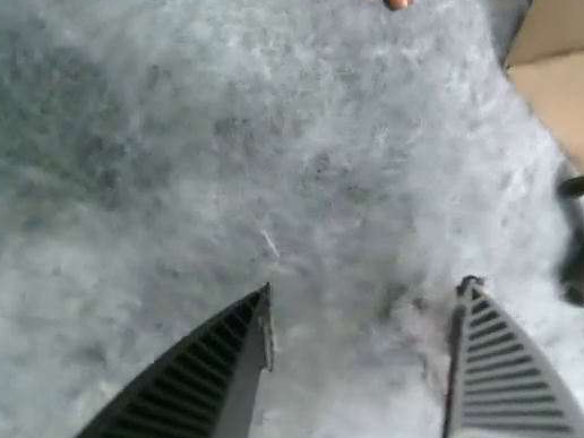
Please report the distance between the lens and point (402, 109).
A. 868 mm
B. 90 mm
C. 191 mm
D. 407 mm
C.
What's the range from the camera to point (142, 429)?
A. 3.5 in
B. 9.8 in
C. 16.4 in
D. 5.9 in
A.
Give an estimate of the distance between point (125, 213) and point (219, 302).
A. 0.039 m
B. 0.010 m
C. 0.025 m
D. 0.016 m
A.
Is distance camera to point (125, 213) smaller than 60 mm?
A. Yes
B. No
B.
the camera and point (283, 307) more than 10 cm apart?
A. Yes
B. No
A.
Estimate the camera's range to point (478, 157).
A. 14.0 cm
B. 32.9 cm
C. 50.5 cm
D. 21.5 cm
D.
